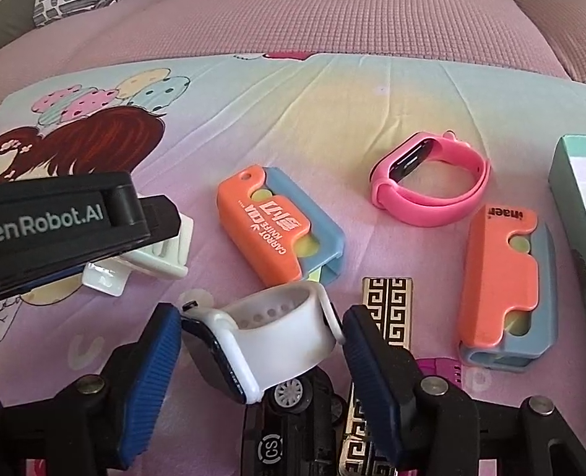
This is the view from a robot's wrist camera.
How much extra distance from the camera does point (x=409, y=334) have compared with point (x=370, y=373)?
4.7 centimetres
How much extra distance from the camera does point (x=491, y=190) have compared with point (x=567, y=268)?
3.7 centimetres
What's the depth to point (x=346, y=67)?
28.9 centimetres
